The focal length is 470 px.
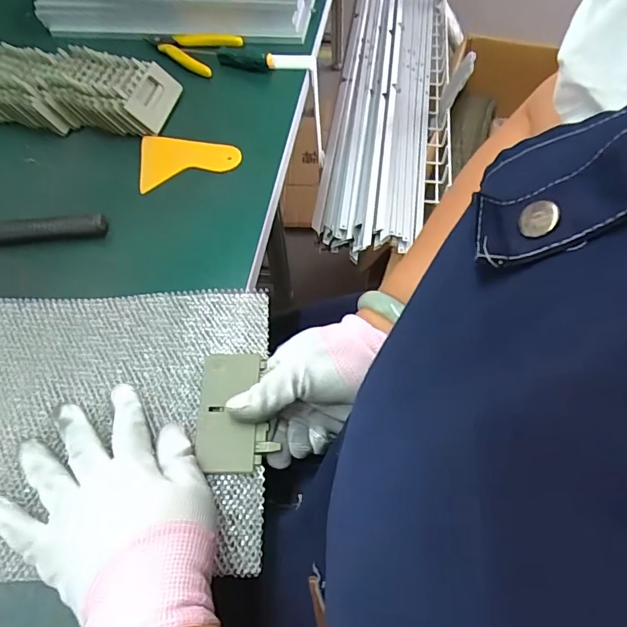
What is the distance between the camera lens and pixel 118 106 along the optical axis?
47.5 cm

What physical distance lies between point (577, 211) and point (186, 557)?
23.1 cm

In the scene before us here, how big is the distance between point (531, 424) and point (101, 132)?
52.3 centimetres

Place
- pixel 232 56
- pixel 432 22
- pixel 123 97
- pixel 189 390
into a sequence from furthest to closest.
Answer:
pixel 432 22 > pixel 232 56 > pixel 123 97 > pixel 189 390

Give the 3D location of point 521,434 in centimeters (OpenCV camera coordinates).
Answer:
(6.0, 3.5, 13.4)

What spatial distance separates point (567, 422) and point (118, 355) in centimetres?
31.8

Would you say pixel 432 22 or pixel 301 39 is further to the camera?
pixel 432 22

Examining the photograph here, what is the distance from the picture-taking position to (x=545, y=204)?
168mm

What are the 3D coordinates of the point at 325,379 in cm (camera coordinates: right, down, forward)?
(0.8, 4.3, 30.4)

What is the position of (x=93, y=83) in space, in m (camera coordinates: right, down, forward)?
(-0.225, -0.235, 0.478)

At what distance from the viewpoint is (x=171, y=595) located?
0.22 metres

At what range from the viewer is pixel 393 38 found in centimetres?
87.2

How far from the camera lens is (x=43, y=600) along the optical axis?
27.3cm

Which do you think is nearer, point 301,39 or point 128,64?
point 128,64

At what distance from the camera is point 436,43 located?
36.18 inches

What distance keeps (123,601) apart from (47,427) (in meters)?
0.16

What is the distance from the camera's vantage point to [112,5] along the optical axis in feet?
1.96

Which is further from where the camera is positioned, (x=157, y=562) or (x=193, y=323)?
(x=193, y=323)

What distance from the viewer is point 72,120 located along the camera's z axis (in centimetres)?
49.9

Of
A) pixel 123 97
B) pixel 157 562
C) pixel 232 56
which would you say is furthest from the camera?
pixel 232 56

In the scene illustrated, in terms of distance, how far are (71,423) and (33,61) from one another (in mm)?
421

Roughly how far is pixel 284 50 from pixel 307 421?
1.551 ft

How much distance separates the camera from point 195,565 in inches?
9.22
